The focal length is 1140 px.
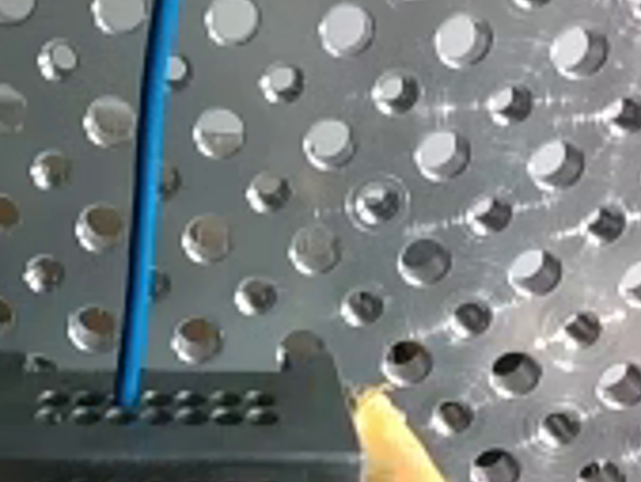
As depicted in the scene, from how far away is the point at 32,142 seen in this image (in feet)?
0.669

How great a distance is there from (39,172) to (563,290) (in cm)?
9.9

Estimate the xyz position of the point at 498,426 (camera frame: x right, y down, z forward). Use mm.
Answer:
(34, 36, 228)

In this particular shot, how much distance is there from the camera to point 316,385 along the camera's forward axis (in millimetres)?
133

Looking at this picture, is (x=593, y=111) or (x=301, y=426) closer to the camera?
(x=301, y=426)

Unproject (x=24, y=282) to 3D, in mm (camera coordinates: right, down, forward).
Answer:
(-56, 8, 211)

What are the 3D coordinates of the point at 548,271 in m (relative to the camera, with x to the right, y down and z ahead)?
(0.042, 0.006, 0.222)

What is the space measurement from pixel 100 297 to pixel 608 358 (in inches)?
3.79

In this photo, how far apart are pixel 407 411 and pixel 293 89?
66 millimetres

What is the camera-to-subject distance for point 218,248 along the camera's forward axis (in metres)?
0.214

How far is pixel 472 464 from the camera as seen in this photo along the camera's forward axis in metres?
0.231

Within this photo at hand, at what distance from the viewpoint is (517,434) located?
22.9cm

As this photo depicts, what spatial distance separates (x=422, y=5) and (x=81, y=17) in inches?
2.34

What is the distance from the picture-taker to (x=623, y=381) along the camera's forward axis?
0.762 feet

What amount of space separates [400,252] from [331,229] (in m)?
0.013

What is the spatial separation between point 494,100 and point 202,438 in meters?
0.109

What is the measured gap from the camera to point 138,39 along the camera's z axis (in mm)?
201

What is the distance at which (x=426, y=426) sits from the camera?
22.6 centimetres

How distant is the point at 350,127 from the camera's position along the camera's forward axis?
20.9cm
